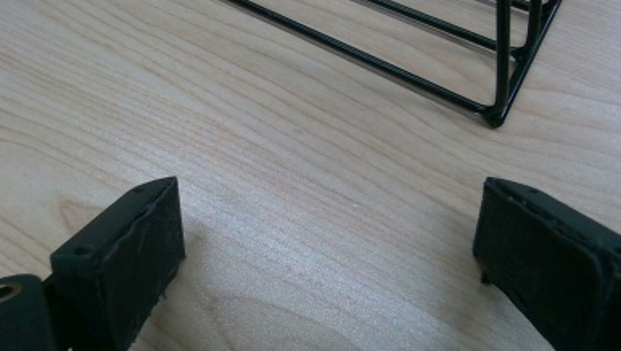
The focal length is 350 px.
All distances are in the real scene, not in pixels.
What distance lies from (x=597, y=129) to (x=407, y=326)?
3.79 inches

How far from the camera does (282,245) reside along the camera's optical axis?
0.328ft

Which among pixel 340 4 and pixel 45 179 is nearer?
pixel 45 179

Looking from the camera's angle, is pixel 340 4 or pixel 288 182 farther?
pixel 340 4

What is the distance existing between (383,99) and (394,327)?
0.07 meters

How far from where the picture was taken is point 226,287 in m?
0.09

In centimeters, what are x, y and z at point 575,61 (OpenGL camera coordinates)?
(10.2, 4.4, -13.7)

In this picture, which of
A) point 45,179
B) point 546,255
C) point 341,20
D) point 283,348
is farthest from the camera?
point 341,20

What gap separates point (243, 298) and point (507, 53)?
0.11 metres

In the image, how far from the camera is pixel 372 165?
113mm

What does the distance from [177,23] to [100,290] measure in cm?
12.2

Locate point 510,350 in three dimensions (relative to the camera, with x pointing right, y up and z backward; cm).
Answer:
(5.0, -4.4, -8.9)

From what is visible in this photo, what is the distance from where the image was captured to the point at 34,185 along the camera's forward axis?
10.7 cm

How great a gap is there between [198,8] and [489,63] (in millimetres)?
121

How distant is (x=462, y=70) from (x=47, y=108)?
0.15 meters

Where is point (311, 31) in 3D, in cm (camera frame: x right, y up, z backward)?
(0.0, 5.8, -14.1)

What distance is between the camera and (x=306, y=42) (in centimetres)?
13.9

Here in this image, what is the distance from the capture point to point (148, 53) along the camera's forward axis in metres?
0.14

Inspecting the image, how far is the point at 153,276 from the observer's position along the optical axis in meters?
0.07

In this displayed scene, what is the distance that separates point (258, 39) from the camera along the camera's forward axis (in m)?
0.14

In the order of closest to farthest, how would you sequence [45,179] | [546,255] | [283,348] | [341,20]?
[546,255] < [283,348] < [45,179] < [341,20]

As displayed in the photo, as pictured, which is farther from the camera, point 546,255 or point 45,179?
point 45,179

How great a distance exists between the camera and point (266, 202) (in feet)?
0.35
